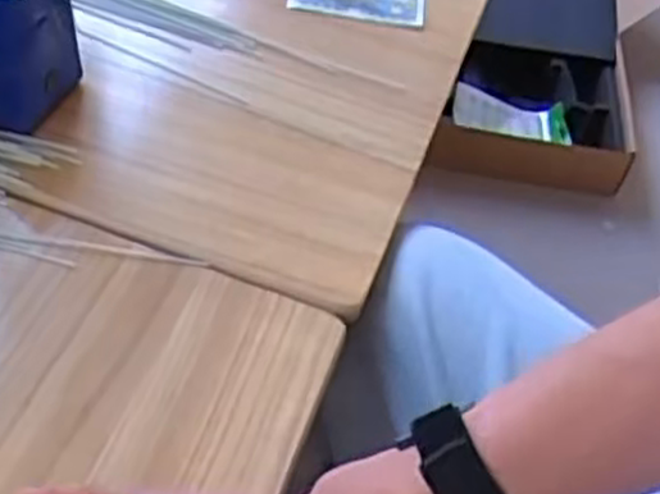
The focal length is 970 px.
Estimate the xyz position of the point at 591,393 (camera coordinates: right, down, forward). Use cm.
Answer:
(9.4, 5.2, 36.0)

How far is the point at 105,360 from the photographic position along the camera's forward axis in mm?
502

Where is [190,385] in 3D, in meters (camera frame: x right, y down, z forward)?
(-0.072, 0.071, 0.503)

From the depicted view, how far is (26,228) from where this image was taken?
0.538 metres

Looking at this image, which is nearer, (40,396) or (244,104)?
(40,396)

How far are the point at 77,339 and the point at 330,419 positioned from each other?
5.81 inches

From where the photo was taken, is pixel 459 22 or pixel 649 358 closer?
pixel 649 358

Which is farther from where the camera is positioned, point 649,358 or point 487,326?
point 487,326

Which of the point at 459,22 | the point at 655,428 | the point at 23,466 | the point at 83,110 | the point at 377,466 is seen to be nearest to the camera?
the point at 655,428

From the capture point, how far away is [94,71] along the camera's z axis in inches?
24.38

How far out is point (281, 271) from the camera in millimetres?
535

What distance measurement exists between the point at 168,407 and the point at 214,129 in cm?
18.9

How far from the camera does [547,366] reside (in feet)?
1.231

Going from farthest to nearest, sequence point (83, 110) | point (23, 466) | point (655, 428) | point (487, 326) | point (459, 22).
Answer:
point (459, 22)
point (83, 110)
point (487, 326)
point (23, 466)
point (655, 428)

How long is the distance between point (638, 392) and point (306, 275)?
221mm

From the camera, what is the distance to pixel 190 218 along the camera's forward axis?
55.3cm

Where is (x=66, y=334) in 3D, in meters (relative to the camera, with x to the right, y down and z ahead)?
(-0.138, 0.046, 0.507)

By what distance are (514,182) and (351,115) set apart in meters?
0.663

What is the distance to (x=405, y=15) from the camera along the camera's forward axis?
692mm

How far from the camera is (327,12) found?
0.682 metres

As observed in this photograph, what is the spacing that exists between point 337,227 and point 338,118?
0.092 meters

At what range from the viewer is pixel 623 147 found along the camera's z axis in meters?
1.269

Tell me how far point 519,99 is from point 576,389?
1031mm
